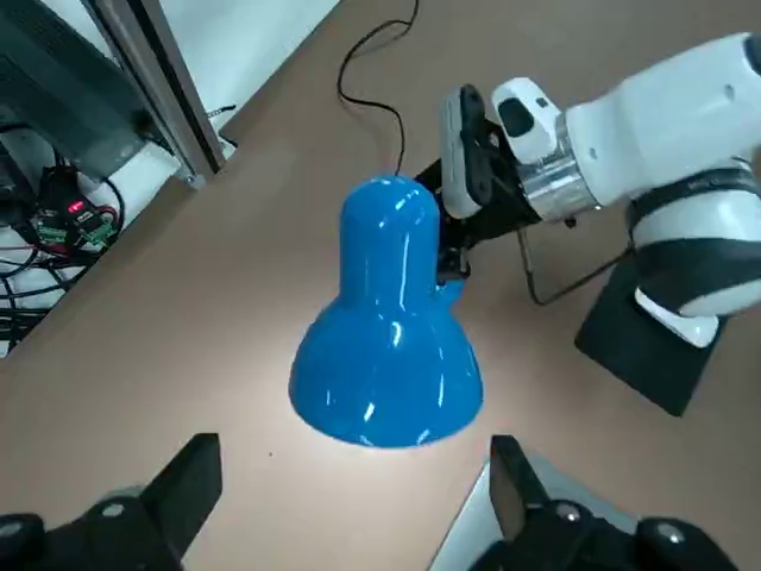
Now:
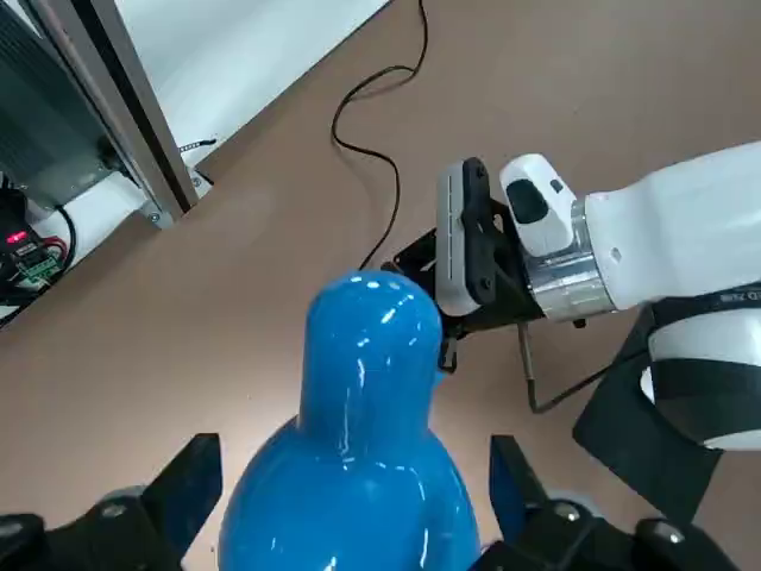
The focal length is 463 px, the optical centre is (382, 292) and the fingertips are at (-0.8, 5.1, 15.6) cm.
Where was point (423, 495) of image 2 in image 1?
[437, 340]
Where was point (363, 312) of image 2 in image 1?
[381, 202]
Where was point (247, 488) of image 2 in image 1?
[306, 349]
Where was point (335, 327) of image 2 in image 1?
[362, 215]
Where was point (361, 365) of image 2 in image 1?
[383, 240]
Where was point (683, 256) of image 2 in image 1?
[648, 146]
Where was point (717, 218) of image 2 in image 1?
[677, 111]
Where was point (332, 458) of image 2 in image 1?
[366, 312]
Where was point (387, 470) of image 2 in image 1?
[408, 318]
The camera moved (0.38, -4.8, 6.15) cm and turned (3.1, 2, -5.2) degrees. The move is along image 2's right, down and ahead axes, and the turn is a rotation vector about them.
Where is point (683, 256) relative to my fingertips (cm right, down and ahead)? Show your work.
In image 1: (648, 146)
Lens distortion: small
With the camera's turn undone = (648, 146) rotated by (-3.1, -2, 5.2) degrees = (634, 199)
Parallax in y = 199 − 256 = -57 px
Pixels from centre = 199 − 292 = -93 px
Depth = (focal length × move down − pixels from centre × move ahead) / parallax = (463 × (-4.8) − (-93) × 6.15) / (-57) = (-2222.4 − (-571.95)) / (-57) = -1650.45 / (-57) = 29.0 cm
Right of the camera ≈ 19.1 cm
Down from the camera ≈ -2.3 cm
From the fingertips = (right, down, depth) − fingertips = (19.1, -2.3, 29.0) − (-0.8, 5.1, 15.6) = (19.9, -7.4, 13.4) cm
Between the fingers? no
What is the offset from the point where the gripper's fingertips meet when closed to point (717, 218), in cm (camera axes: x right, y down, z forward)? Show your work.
In image 1: (677, 111)
Lens distortion: small
With the camera's turn undone = (677, 111) rotated by (-3.1, -2, 5.2) degrees = (663, 168)
Parallax in x = 663 − 717 = -54 px
Pixels from centre = 663 − 382 = 281 px
Depth = (focal length × move right − pixels from centre × move ahead) / parallax = (463 × 0.38 − 281 × 6.15) / (-54) = (175.94 − 1728.15) / (-54) = -1552.21 / (-54) = 28.7 cm
Right of the camera ≈ 21.0 cm
Down from the camera ≈ -4.6 cm
From the fingertips = (right, down, depth) − fingertips = (21.0, -4.6, 28.7) − (-0.8, 5.1, 15.6) = (21.8, -9.7, 13.1) cm
Between the fingers? no
